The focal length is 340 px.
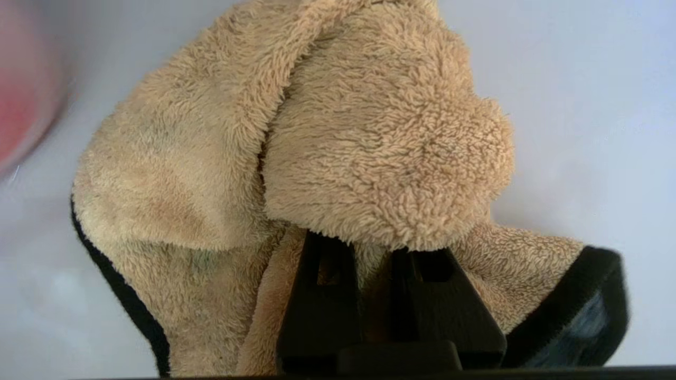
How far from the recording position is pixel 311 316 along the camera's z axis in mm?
73

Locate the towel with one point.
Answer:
(369, 131)

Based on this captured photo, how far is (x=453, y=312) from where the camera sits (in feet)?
0.238
